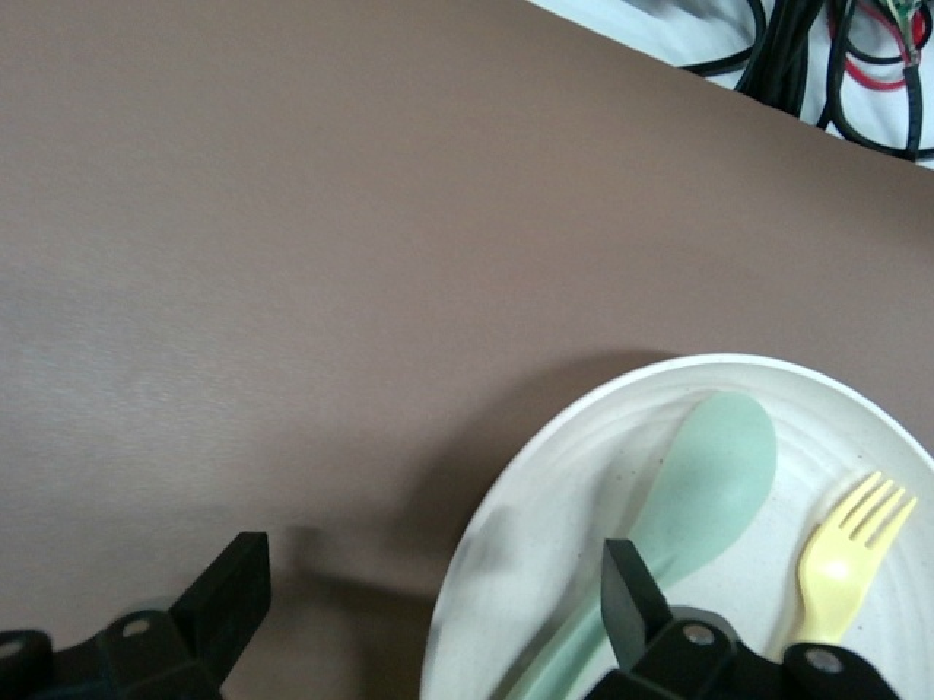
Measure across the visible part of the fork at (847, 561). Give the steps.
Actual size ~ 2.6 cm
Opposite edges: (808, 541), (874, 576)
Size in the image = sqrt((874 - 808)**2 + (576 - 541)**2) = 75 px
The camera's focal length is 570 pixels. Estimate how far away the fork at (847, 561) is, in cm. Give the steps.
Distance from the camera = focal length * actual size / size in the image = 570 * 2.6 / 75 = 19.8 cm
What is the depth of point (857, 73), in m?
0.261
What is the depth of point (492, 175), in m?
0.200
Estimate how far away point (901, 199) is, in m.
0.240
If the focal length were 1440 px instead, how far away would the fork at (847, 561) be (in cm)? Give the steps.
Distance from the camera = focal length * actual size / size in the image = 1440 * 2.6 / 75 = 49.9 cm
